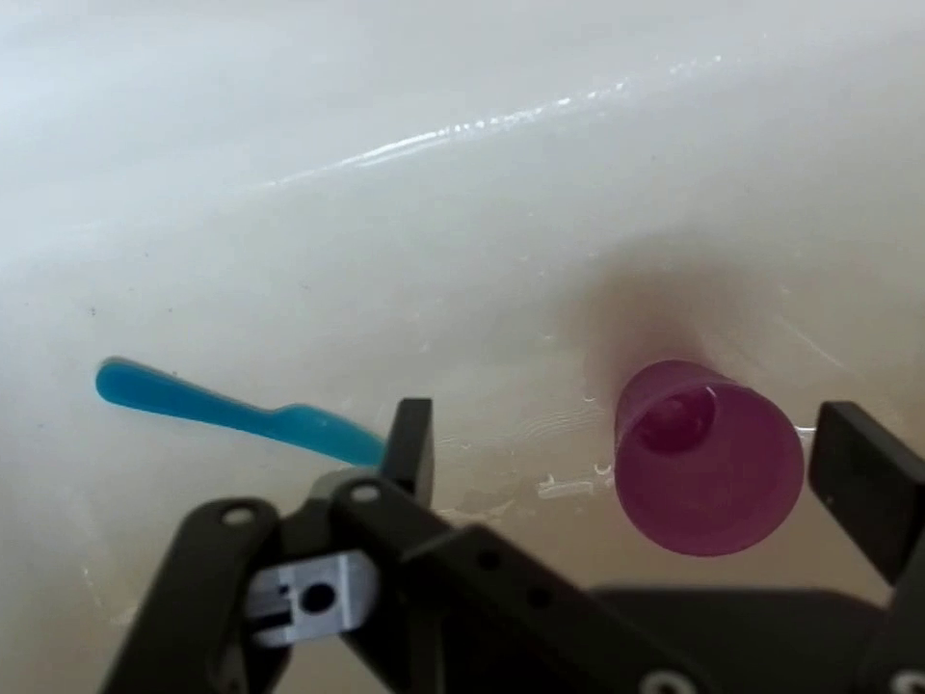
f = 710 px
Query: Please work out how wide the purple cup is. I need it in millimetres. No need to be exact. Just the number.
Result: 85
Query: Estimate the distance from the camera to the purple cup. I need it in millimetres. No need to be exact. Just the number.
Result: 342
